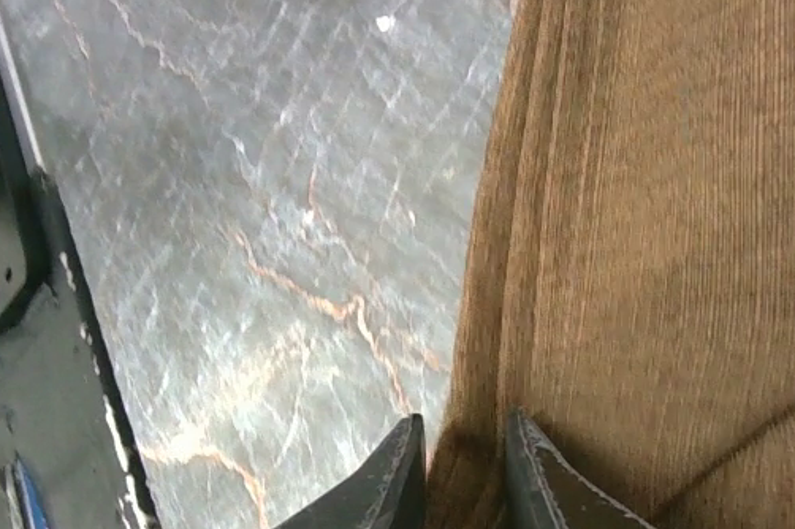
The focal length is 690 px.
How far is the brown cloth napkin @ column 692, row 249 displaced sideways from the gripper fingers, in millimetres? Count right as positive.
43

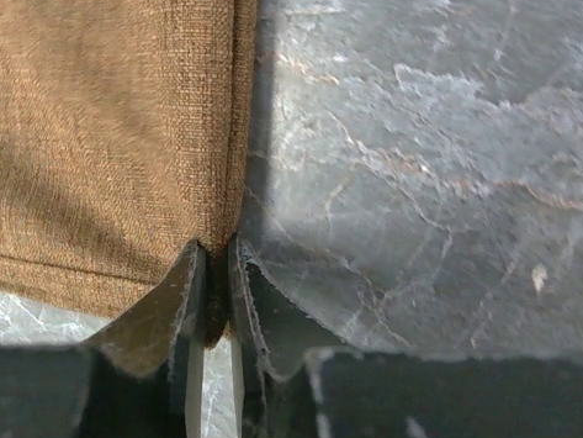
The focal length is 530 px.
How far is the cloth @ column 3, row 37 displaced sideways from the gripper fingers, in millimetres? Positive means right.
-74

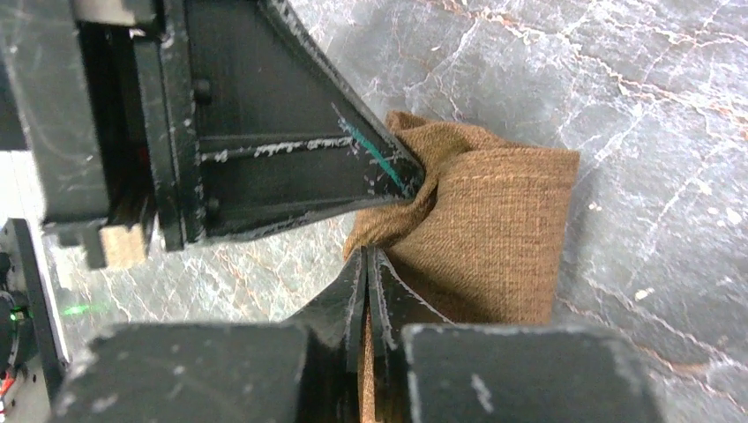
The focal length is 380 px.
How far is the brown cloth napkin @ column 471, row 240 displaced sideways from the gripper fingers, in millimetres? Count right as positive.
32

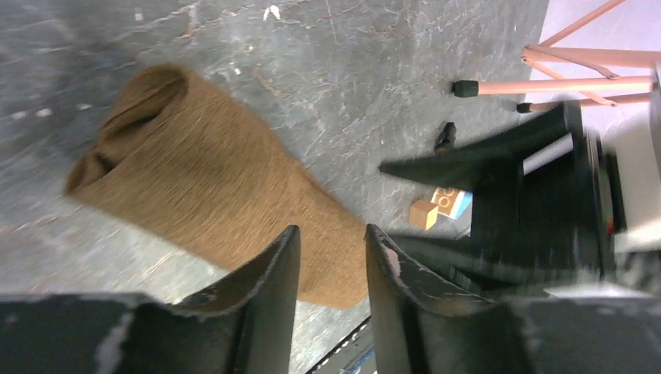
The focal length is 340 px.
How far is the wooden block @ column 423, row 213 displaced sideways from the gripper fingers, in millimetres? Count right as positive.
107

